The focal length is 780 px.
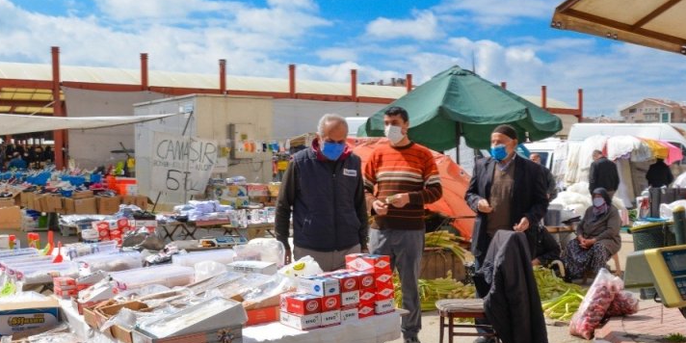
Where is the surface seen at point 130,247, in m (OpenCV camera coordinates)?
(-2.32, 0.83, 8.46)

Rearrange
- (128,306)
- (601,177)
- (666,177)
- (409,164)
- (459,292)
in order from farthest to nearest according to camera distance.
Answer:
(666,177), (601,177), (459,292), (409,164), (128,306)

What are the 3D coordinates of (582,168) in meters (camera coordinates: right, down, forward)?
(5.74, -0.06, 18.97)

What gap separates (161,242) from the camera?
10.4 m

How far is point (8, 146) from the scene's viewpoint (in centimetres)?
3661

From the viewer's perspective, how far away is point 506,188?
7.05 meters

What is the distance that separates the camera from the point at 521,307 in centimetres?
552

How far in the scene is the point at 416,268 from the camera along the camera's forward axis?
666cm

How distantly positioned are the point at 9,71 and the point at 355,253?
32.3m

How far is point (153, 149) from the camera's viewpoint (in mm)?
15566

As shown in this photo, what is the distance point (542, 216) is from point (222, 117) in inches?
507

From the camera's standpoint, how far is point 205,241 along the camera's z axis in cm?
858

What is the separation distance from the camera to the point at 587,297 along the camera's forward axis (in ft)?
25.8

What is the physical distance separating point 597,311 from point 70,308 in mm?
5083

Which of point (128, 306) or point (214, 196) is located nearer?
point (128, 306)

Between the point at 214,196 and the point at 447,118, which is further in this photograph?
the point at 214,196

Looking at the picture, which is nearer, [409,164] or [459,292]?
[409,164]

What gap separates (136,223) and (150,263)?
409cm

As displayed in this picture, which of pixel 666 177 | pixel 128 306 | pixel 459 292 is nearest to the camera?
pixel 128 306

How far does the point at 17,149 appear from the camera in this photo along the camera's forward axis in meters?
38.0

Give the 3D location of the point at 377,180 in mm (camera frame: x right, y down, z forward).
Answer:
(293, 83, 6765)

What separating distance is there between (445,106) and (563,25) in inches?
207

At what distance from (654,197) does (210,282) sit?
11753 mm
